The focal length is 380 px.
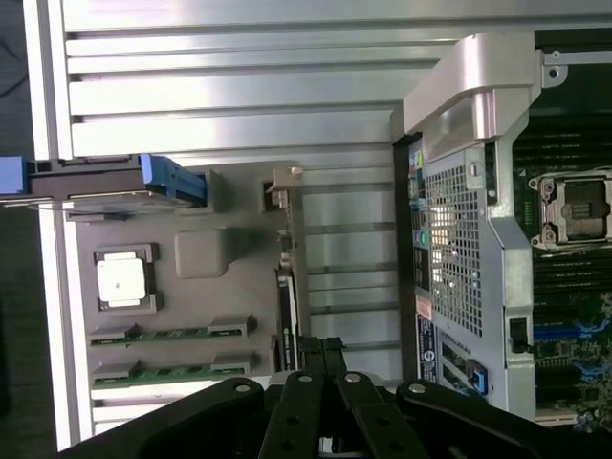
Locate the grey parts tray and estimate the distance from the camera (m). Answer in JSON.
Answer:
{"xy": [191, 297], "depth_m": 0.361}

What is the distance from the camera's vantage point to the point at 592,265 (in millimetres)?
361

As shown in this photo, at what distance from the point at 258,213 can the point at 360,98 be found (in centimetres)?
15.1

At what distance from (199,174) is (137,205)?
66mm

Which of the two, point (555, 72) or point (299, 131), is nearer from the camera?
point (555, 72)

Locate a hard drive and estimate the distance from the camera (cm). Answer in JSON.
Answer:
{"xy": [105, 174], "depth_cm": 21.0}

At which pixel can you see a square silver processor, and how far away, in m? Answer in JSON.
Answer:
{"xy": [123, 282], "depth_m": 0.345}

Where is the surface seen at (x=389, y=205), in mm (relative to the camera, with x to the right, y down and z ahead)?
(84, -29, 374)

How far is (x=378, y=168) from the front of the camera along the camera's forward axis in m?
0.372

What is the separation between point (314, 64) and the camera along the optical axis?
1.207 feet

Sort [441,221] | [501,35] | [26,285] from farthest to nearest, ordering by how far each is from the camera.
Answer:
[26,285]
[441,221]
[501,35]

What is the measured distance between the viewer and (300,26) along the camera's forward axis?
36.7 centimetres

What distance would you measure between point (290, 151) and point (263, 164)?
0.030 metres

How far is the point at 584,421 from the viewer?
0.366 metres

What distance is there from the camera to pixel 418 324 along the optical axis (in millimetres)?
361

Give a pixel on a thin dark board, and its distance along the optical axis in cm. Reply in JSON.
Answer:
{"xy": [284, 307], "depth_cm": 29.1}

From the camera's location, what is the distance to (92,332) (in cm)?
36.0

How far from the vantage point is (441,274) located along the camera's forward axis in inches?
11.59

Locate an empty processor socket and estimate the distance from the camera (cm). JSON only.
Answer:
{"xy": [579, 206], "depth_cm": 35.8}

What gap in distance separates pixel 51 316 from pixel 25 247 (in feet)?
3.475

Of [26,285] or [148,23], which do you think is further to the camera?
[26,285]

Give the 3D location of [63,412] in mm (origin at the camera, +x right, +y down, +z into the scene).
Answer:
(-239, 176, 367)

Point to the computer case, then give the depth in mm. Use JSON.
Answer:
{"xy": [459, 105], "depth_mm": 242}
